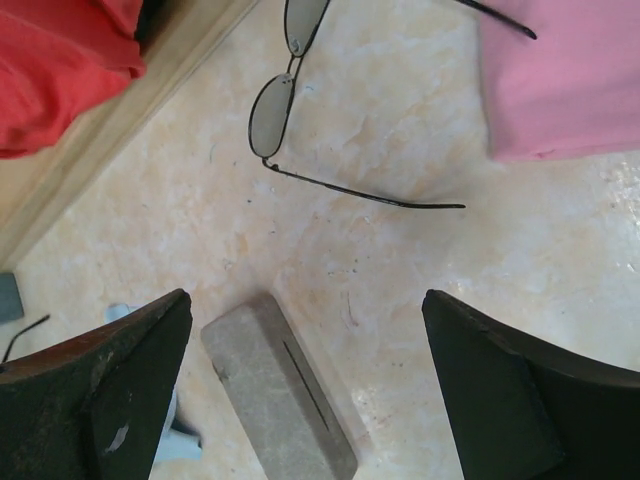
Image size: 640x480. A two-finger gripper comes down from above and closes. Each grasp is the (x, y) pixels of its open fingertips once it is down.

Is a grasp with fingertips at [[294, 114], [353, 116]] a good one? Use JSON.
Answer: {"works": false, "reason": "misses"}

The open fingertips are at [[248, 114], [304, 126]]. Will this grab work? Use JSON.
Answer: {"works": true}

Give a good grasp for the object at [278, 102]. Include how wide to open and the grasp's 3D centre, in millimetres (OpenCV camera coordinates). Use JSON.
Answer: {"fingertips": [[240, 150], [310, 100]], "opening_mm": 68, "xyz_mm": [-33, -84, 282]}

